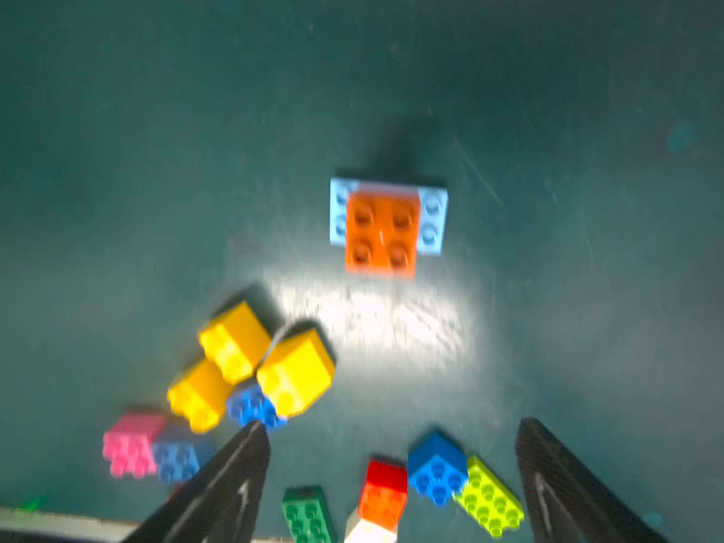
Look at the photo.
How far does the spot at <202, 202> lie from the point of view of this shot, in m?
Close to 0.192 m.
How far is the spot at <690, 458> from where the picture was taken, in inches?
Roughly 8.3 in.
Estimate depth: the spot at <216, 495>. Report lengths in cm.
I'd estimate 7.1 cm.
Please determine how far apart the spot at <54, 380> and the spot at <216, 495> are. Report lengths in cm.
~27.5 cm
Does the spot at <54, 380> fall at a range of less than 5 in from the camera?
No.
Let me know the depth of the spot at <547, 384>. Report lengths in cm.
About 20.4 cm from the camera.
